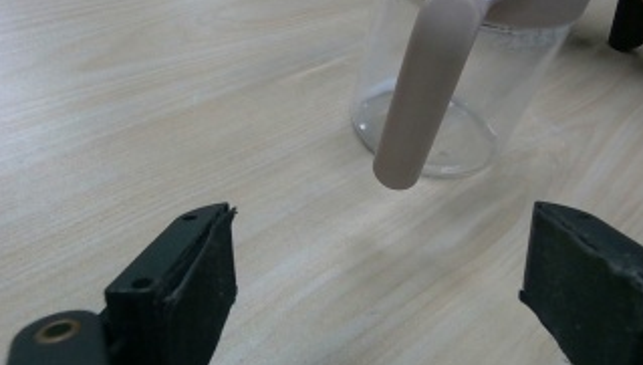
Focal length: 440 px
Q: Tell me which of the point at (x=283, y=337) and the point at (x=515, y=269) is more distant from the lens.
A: The point at (x=515, y=269).
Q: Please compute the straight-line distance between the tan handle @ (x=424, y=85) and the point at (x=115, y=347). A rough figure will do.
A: About 11 centimeters.
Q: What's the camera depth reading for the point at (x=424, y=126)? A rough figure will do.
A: About 14 centimeters.
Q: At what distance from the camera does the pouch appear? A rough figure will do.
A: Not found.
